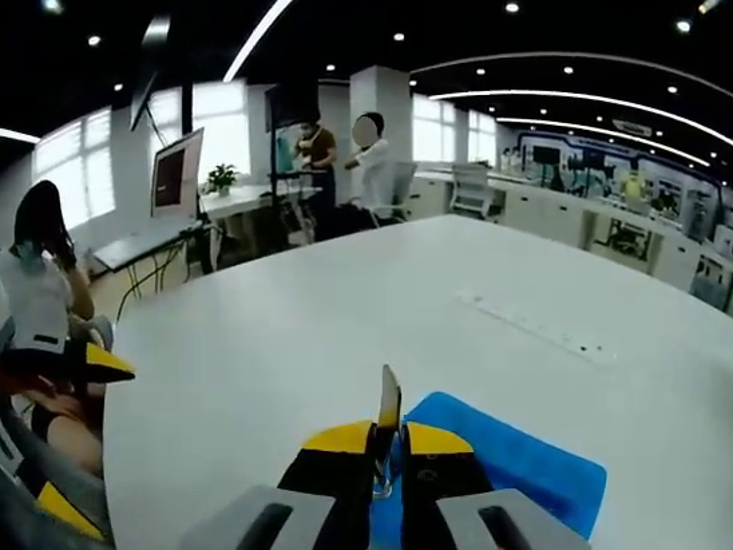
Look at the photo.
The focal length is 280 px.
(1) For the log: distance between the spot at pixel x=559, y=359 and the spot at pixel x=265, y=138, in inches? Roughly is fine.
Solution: Roughly 185 inches.
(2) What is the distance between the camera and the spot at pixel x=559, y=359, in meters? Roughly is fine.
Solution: Roughly 0.30 meters.
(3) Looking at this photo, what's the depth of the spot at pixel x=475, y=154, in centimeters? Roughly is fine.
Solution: Roughly 548 centimeters.
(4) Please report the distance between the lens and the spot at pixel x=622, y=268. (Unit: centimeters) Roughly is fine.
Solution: Roughly 58 centimeters.
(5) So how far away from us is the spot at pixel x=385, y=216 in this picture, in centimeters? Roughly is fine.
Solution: Roughly 210 centimeters.
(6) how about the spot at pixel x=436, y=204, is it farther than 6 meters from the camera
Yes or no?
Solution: No.
